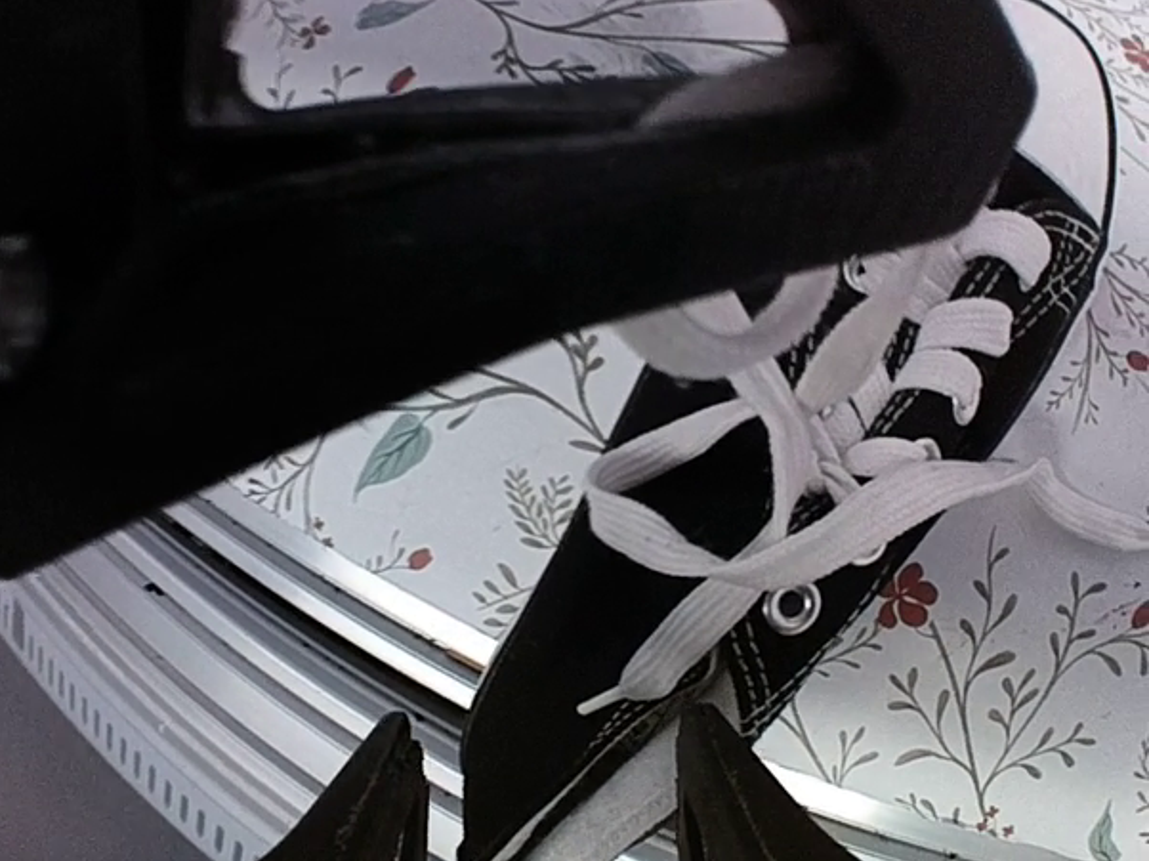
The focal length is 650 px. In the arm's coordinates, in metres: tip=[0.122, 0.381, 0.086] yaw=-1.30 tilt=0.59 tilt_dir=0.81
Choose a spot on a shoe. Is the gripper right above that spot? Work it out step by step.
Shoe: at (697, 514)
Going straight down, the gripper lands at: (603, 666)
Gap right in the picture ≈ 0.019 m
Gap up in the picture ≈ 0.031 m
Picture right, in the arm's axes = (cos(yaw), sin(yaw)) = (cos(-1.30), sin(-1.30)) = (0.267, -0.964)
Picture up, in the arm's axes = (-sin(yaw), cos(yaw)) = (0.964, 0.267)
Move = gap right · picture right + gap up · picture up = 0.019 · (0.267, -0.964) + 0.031 · (0.964, 0.267) = (0.035, -0.010) m
New position = tip + move = (0.122, 0.381) + (0.035, -0.010) = (0.157, 0.371) m
Distance to move = √(0.035² + (-0.010)²) = 0.036 m
Lined up (within 0.02 m)? 0.036 ≥ 0.02, so no
